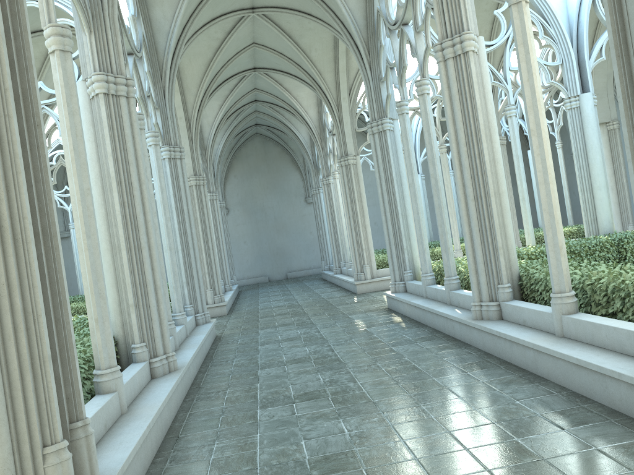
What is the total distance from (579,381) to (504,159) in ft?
42.5

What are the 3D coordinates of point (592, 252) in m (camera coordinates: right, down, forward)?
(5.61, 0.31, 11.16)

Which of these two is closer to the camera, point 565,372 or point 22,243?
point 22,243

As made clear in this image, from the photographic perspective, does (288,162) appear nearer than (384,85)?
No

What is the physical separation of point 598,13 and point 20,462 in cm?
1393

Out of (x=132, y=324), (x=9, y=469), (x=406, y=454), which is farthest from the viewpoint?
(x=132, y=324)

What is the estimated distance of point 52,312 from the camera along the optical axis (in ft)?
11.1

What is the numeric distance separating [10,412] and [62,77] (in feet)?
11.1

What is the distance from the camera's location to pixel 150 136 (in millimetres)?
9712

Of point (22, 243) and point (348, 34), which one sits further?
point (348, 34)

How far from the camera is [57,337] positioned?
11.2 ft

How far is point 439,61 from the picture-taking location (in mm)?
7288

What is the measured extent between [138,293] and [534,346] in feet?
14.7

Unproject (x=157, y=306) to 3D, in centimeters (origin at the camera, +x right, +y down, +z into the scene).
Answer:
(-198, 86, 683)

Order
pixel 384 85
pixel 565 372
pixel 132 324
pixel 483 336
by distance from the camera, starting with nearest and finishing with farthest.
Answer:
1. pixel 565 372
2. pixel 132 324
3. pixel 483 336
4. pixel 384 85

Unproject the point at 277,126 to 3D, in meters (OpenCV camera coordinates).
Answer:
(-1.77, -5.01, 24.73)

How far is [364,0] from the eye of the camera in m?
11.3

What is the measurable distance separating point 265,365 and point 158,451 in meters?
3.15

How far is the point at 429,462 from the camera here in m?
3.95

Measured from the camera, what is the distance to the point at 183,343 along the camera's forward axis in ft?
29.6

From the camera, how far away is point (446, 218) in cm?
895

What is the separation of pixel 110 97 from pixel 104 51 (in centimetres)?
61

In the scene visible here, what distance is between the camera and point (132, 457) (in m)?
4.06
